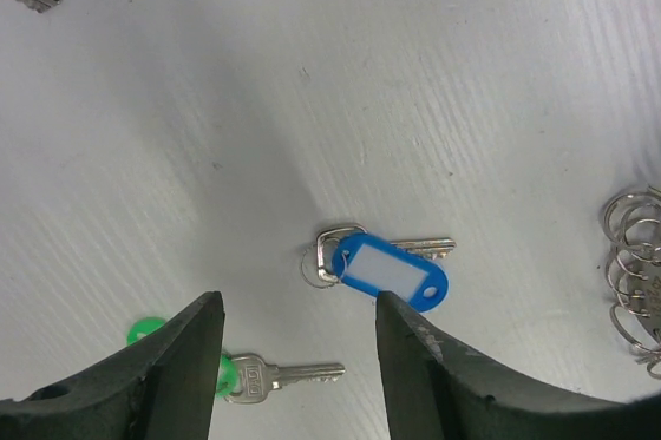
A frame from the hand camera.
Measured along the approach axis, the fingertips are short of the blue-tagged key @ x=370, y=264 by 1.0 in.
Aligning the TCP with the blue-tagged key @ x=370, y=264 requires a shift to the right.
